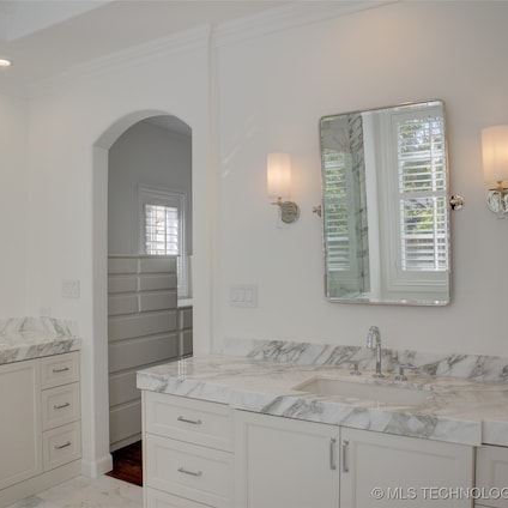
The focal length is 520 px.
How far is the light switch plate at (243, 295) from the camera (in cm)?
286.1
